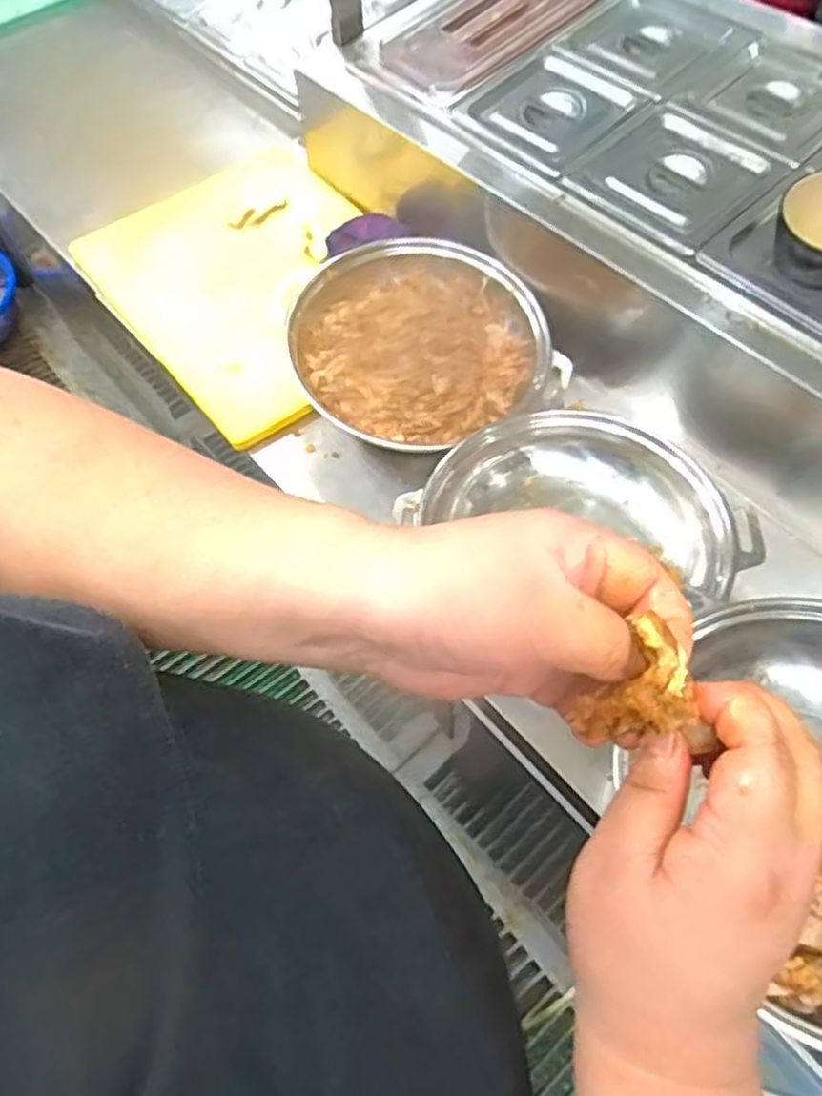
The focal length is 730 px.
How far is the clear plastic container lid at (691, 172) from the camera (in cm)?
77.8
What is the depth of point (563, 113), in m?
0.82
